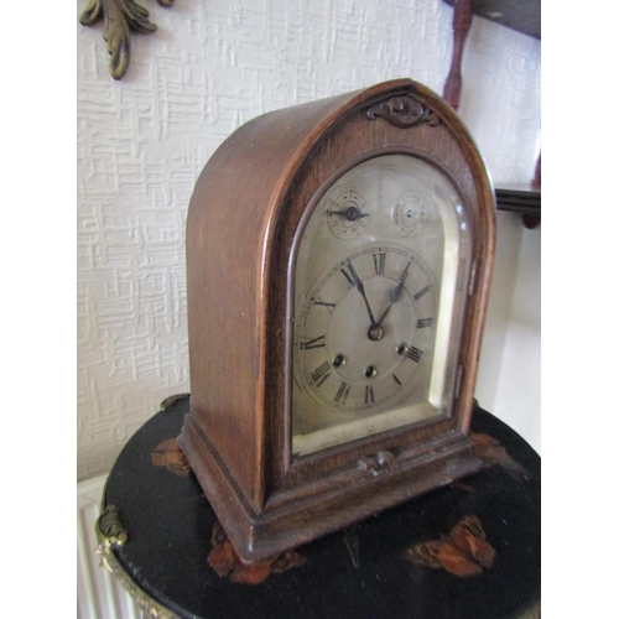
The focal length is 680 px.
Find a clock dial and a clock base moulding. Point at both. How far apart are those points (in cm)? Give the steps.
Clock dial: at (376, 302), depth ≈ 53.1 cm
Clock base moulding: at (329, 492), depth ≈ 50.9 cm
Gap across the image ≈ 14.8 cm
Depth gap = 53.1 - 50.9 = 2.2 cm
Distance = √(gap across the image² + depth gap²) = √(14.8² + 2.2²) = 15.0 cm
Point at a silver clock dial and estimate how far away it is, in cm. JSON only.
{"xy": [367, 328], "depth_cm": 53.5}
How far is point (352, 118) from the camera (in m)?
0.457
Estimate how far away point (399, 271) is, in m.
0.534
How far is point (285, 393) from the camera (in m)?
0.482
